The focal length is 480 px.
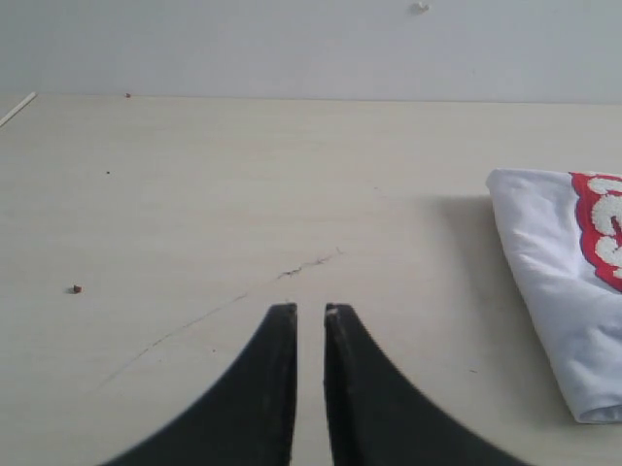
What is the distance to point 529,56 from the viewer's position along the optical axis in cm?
64.9

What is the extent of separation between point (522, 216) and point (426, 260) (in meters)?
0.09

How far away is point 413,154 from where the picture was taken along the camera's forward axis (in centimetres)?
55.2

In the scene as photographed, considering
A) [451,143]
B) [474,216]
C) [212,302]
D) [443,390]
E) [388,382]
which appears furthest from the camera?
[451,143]

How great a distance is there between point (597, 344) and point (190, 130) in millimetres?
466

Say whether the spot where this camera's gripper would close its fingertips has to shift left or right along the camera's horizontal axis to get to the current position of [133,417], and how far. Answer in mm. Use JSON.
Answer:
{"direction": "left", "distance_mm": 103}

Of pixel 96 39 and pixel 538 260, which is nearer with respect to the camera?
pixel 538 260

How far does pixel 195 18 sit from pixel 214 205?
0.28 m

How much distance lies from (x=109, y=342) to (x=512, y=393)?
0.26 metres

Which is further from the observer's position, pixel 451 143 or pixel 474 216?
pixel 451 143

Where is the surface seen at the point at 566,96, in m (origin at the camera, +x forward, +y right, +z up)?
(0.691, 0.367, 0.165)

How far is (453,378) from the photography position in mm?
307

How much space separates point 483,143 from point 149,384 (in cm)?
46.0

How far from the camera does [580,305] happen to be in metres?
0.32

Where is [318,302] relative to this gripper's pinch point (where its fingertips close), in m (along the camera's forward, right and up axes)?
(0.237, 0.005, -0.036)

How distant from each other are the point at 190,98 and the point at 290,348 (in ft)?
2.02

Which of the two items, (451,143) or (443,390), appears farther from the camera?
(451,143)

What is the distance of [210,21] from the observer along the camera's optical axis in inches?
23.63

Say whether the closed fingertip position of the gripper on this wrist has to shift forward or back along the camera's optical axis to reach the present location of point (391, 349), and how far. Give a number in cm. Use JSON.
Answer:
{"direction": "forward", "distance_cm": 20.4}

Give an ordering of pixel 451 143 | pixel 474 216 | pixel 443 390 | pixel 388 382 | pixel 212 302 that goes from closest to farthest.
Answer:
pixel 388 382 < pixel 443 390 < pixel 212 302 < pixel 474 216 < pixel 451 143

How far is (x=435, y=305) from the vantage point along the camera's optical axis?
1.175 ft

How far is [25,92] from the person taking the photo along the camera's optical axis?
2.132 ft

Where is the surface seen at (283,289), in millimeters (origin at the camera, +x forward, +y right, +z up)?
(367, -20, -60)

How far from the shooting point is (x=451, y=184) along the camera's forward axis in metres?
0.50

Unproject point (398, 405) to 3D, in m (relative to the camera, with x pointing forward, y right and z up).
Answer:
(0.074, 0.014, -0.030)

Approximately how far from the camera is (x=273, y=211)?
451mm

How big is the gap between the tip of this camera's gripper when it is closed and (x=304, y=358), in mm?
207
